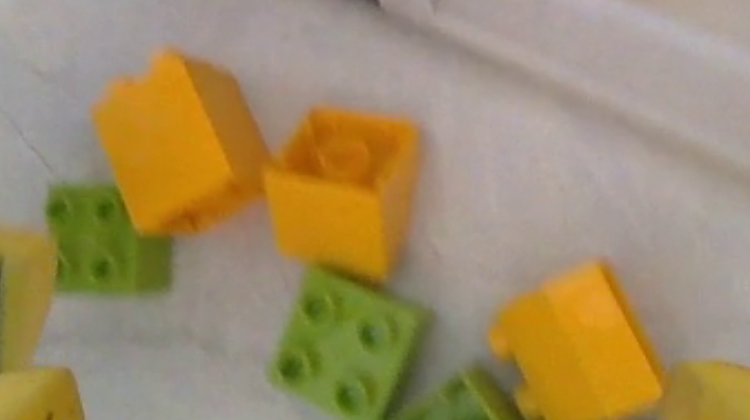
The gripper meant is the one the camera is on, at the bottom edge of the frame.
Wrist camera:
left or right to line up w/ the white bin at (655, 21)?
right

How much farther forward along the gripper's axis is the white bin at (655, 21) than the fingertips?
10.1 cm

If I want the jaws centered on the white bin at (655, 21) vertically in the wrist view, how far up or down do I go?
0.3 cm up

